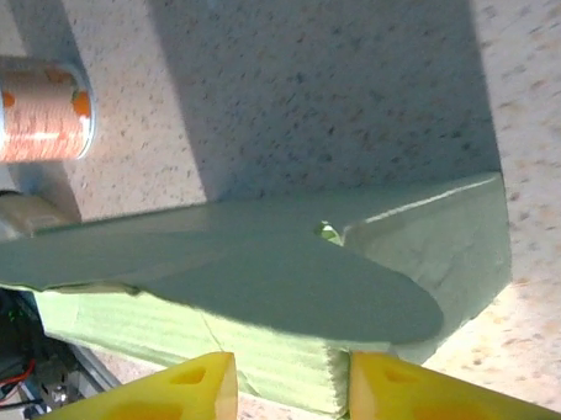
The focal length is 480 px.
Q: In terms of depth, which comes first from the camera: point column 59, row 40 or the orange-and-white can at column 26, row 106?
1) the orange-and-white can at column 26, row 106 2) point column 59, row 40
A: 1) the orange-and-white can at column 26, row 106
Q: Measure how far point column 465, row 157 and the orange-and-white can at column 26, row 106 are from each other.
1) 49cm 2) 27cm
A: 2) 27cm
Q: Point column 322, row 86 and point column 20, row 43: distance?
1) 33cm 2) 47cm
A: 1) 33cm
